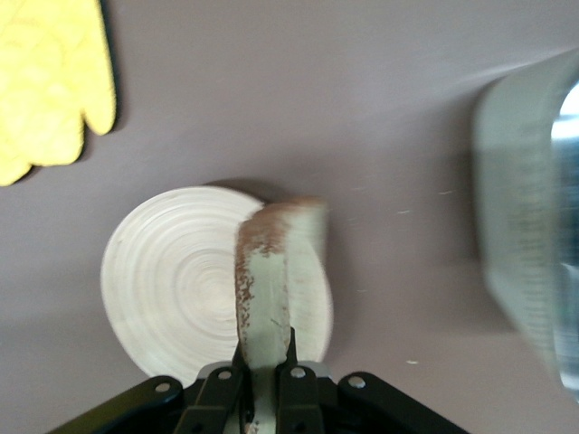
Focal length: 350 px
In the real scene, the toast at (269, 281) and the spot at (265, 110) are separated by 31.6 centimeters, point to point.
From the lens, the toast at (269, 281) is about 12.8 centimeters away.
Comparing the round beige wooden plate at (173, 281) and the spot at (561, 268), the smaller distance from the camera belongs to the spot at (561, 268).
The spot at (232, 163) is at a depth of 43.1 centimeters.
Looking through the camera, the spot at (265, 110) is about 40.7 centimeters away.
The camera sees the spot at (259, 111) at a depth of 40.9 centimeters.
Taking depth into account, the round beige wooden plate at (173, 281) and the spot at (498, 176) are 40.1 centimeters apart.
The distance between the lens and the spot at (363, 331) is 44.7 centimeters.
